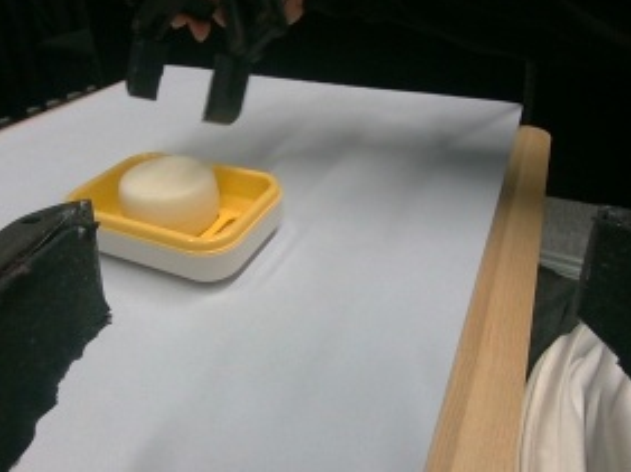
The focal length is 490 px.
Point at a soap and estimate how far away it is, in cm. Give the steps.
Position in the image: (168, 195)
Edges: (120, 177), (218, 203)
Size in the image = √((218 − 120)² + (203 − 177)²) = 101 px
Physical size ≈ 6.5 cm
Distance from the camera = focal length × physical size / size in the image = 490 × 6.5 / 101 = 31.5 cm
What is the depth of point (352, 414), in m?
0.216
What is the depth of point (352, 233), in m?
0.339
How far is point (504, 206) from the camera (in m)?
0.392
